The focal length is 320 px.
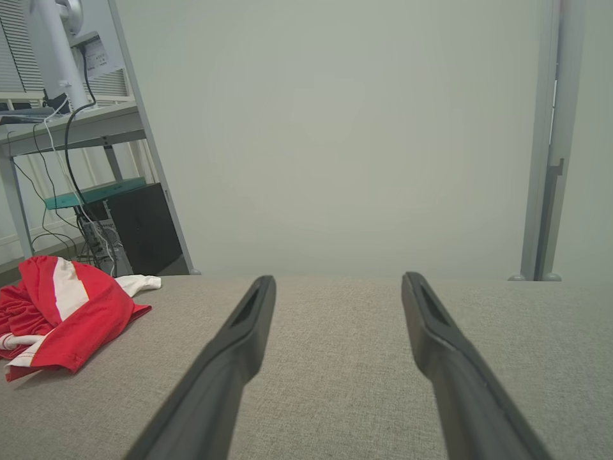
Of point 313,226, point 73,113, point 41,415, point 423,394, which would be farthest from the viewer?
point 73,113

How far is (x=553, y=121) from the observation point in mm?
585

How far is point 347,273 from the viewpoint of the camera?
85.0 centimetres

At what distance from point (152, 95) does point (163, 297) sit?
0.611m

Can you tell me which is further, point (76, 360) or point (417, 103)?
point (417, 103)

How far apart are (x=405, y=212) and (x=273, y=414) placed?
581 millimetres

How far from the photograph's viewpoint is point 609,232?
0.593 meters

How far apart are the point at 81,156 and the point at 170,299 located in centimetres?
237.7

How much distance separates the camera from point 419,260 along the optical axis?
2.499ft

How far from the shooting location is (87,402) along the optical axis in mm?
324

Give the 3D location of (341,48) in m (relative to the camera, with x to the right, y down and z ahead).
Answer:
(0.074, -0.382, 0.692)

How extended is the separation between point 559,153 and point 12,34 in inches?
125.39

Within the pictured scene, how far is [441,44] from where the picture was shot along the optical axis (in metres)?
0.620

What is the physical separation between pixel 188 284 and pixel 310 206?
360 mm

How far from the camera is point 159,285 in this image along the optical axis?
0.609 m

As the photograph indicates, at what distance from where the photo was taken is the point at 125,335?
437mm

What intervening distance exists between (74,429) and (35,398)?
92 millimetres

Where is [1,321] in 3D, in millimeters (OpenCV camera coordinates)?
(-428, 129, 455)

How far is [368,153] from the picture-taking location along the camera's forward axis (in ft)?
2.409

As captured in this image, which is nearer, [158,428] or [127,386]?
[158,428]

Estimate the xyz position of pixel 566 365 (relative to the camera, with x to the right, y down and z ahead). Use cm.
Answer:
(23.9, 12.4, 25.7)

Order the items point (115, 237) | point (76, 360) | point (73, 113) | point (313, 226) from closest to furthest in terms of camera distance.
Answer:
point (76, 360), point (313, 226), point (73, 113), point (115, 237)

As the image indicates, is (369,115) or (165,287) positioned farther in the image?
(369,115)
